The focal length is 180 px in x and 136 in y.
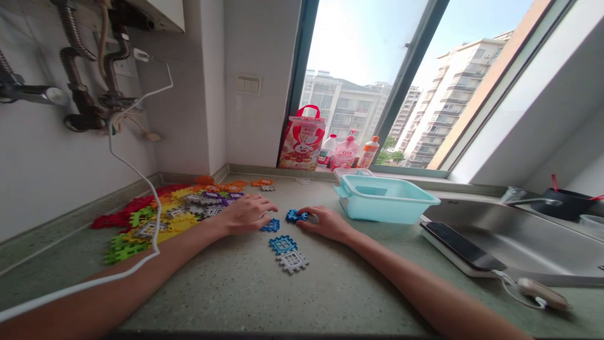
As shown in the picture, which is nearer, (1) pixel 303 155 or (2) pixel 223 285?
(2) pixel 223 285

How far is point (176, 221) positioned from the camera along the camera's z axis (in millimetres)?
376

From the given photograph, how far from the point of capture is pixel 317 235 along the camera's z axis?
425 mm

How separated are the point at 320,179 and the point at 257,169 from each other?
11.45 inches

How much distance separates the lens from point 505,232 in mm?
796

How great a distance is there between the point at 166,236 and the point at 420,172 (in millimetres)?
1187

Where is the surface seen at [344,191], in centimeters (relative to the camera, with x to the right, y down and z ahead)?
(12.5, 8.6, 54.5)

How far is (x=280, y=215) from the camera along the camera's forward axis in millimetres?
483

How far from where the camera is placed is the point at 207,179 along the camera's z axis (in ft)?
1.910

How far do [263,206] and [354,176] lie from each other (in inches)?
13.51

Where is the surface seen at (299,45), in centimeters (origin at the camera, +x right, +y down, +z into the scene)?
(-1.1, -59.2, 65.0)

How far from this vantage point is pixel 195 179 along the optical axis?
58.1 cm

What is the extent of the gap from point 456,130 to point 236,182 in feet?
3.935

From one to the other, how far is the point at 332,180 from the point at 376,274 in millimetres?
503

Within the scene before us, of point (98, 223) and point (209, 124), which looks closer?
point (98, 223)

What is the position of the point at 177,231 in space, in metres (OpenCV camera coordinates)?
(-0.266, 0.173, 0.360)

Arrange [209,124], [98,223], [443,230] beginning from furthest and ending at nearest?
[209,124] → [443,230] → [98,223]

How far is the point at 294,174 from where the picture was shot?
0.816 m

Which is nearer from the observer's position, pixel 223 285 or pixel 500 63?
pixel 223 285

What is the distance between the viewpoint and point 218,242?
36.5 cm

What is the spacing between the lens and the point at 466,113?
0.970 meters

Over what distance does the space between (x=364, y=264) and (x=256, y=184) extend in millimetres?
456

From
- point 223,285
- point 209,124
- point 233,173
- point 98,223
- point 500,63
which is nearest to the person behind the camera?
point 223,285
